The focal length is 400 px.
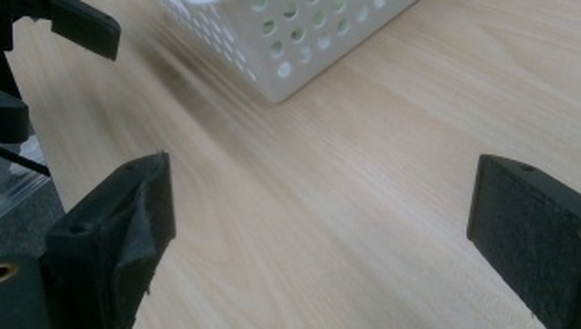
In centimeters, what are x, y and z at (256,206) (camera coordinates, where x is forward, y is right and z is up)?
(20.6, -1.7, -2.1)

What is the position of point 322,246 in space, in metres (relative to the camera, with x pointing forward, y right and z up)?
(0.183, 0.014, -0.037)

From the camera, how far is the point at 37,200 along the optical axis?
1.198 m

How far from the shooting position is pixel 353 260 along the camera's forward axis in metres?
0.175

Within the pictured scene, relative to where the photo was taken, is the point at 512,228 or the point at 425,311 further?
the point at 425,311

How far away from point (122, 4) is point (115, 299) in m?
0.398

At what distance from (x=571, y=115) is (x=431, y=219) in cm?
8.3

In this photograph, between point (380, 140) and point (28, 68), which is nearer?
point (380, 140)

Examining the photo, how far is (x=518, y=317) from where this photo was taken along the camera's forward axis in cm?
14.5

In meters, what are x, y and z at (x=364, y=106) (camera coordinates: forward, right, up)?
(0.222, 0.041, 0.033)

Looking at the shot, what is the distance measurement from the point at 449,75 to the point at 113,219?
0.198 meters

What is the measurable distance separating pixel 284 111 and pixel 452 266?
0.415ft

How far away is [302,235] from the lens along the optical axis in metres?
0.189

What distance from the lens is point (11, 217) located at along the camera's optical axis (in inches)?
46.95

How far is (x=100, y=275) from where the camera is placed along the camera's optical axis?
0.063 meters

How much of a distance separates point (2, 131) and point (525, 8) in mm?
278

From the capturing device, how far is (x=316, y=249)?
0.598ft

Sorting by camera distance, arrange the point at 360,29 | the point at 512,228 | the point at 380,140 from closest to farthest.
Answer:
the point at 512,228 < the point at 380,140 < the point at 360,29

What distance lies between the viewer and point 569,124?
0.590 feet

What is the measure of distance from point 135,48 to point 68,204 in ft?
0.494

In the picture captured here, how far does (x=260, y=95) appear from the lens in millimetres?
253

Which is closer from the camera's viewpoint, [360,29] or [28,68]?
[360,29]

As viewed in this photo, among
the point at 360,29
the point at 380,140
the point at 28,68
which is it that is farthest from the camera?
the point at 28,68
